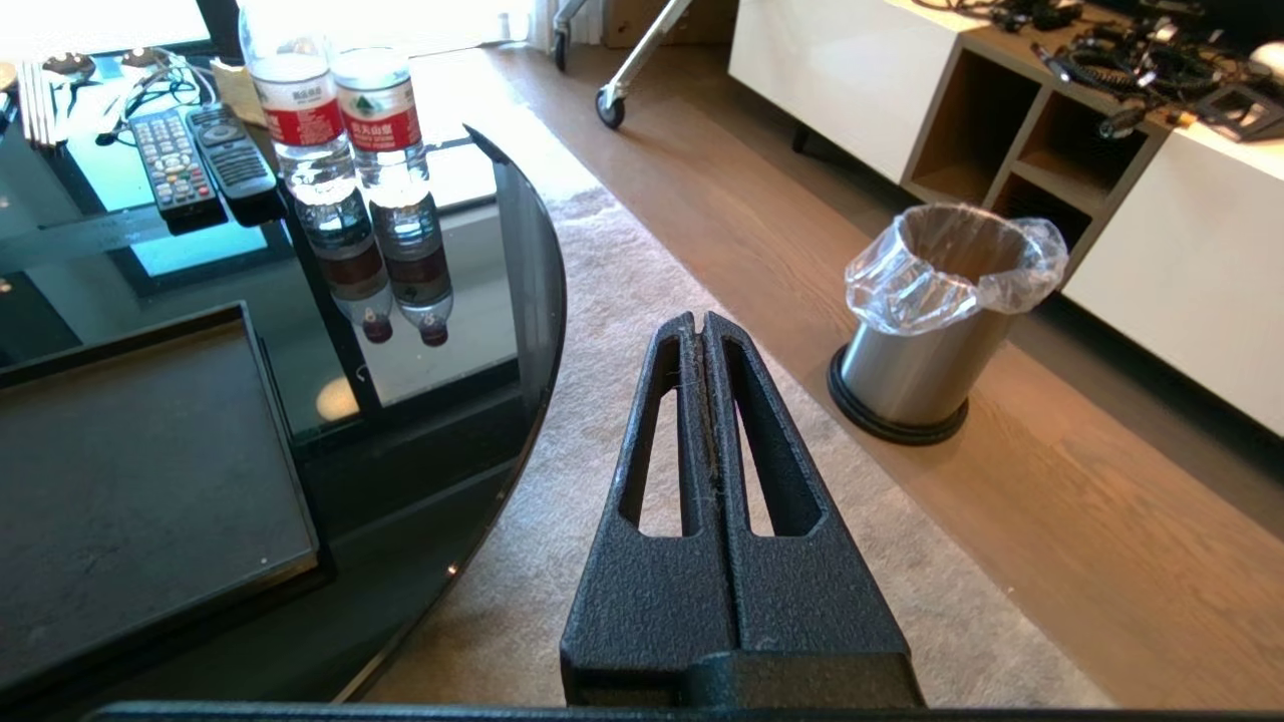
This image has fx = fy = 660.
What's the trash bin located at column 1005, row 257's width? Round it. Write numbers in words.
Answer: twenty-three centimetres
What's the distance to the bottle located at column 283, row 51 from the camera position? Round it. Write numbers in words.
Answer: fifty-one centimetres
how far away is the trash bin located at column 1005, row 257 from the camera in this shot
Round it. Write numbers in words.
Answer: ninety-one centimetres
